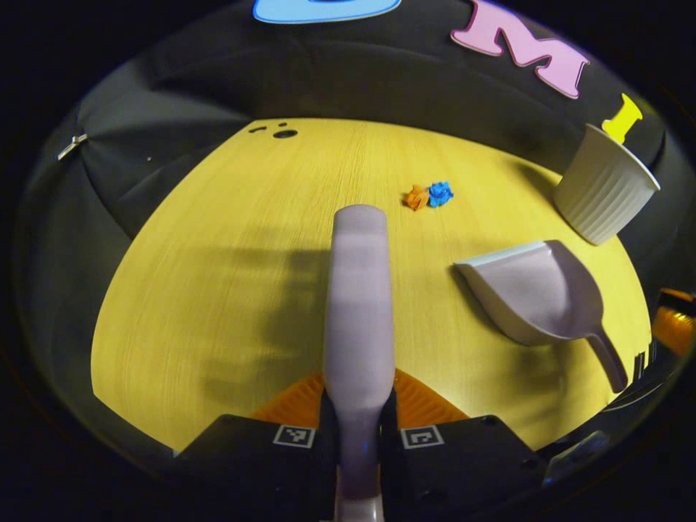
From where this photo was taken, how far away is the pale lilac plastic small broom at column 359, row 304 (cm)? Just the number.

11.7

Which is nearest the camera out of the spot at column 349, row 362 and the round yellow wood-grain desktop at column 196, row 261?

spot at column 349, row 362

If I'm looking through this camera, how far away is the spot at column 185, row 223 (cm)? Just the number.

27.0

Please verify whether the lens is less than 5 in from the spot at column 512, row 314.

no

